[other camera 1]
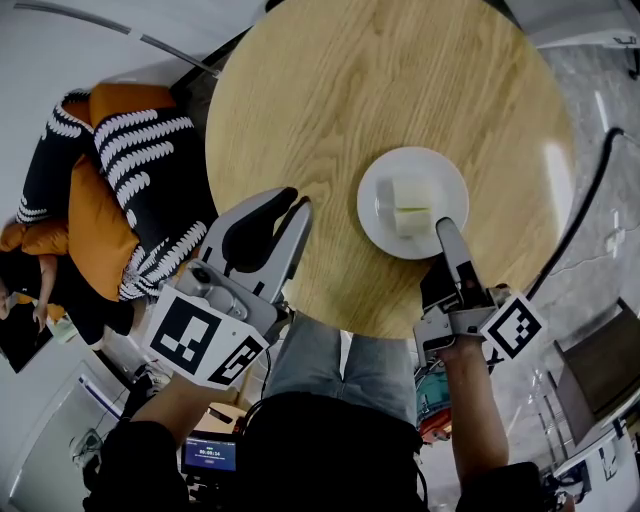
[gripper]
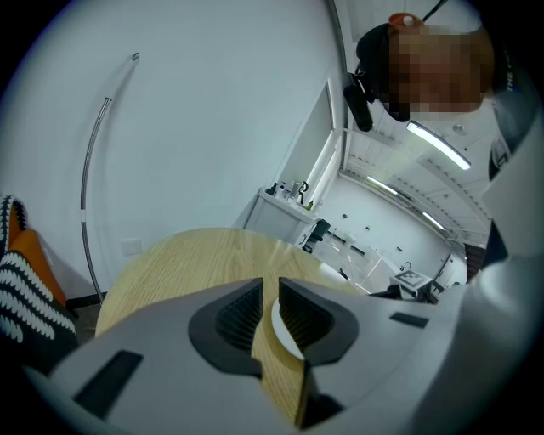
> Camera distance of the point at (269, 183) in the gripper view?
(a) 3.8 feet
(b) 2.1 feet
a
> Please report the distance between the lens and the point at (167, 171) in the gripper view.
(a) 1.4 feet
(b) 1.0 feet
a
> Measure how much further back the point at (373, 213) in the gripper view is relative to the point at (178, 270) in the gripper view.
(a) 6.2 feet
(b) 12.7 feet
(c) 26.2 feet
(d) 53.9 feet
b
